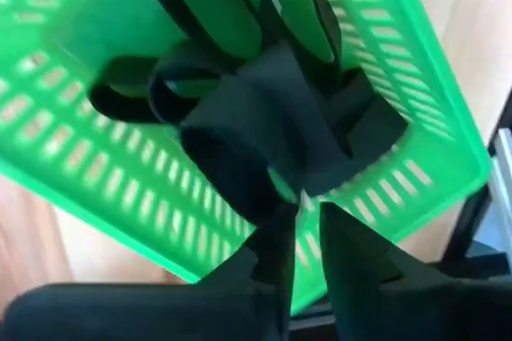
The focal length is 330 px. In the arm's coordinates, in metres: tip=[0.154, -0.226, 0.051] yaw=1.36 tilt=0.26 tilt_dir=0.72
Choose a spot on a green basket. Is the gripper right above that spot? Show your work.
Green basket: at (46, 26)
Spot straight below the gripper: (295, 185)
Offset right in the image ≈ -0.083 m
Offset up in the image ≈ 0.057 m
Image right, in the arm's axes = (cos(yaw), sin(yaw)) = (cos(1.36), sin(1.36)) = (0.209, 0.978)
Image up, in the arm's axes = (-sin(yaw), cos(yaw)) = (-0.978, 0.209)
Move = offset right * image right + offset up * image up = -0.083 * (0.209, 0.978) + 0.057 * (-0.978, 0.209) = (-0.073, -0.069) m
Goal = tip + move = (0.154, -0.226) + (-0.073, -0.069) = (0.081, -0.295) m
Length of the move = sqrt((-0.073)^2 + (-0.069)^2) = 0.100 m
Lined up (within 0.02 m)? 0.100 >= 0.02, so no
